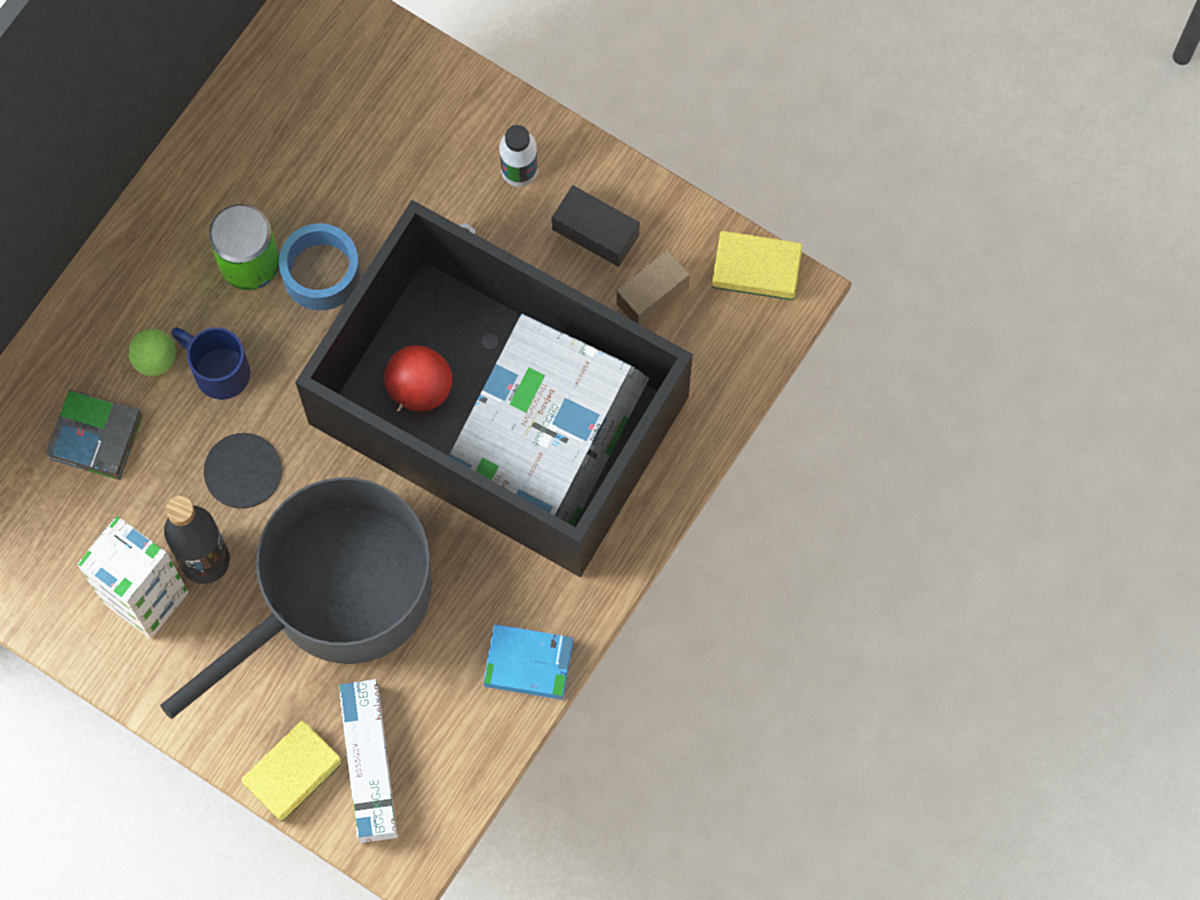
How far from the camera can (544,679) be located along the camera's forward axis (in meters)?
3.585

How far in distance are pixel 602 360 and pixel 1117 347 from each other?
109.9 centimetres

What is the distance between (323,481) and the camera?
3.559 meters

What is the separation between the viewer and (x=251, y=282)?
3.715 meters

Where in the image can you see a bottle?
(195,541)

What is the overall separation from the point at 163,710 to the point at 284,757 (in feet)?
0.539

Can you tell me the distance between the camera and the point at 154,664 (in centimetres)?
361.6

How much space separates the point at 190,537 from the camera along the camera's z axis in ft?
11.426

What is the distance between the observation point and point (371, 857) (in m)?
3.553

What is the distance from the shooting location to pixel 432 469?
3.556 meters

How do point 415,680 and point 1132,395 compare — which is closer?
point 415,680

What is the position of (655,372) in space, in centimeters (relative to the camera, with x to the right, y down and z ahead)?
(6.6, -9.2, 364.4)

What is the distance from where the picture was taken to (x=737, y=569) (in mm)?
4286

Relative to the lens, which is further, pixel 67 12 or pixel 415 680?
pixel 415 680

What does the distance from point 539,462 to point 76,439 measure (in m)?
0.565

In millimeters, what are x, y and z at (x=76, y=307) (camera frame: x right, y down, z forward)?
(-639, -174, 3740)

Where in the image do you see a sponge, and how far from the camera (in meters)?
[292, 771], 3.547 meters

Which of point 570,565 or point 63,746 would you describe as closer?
point 570,565

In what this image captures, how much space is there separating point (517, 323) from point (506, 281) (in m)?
0.059
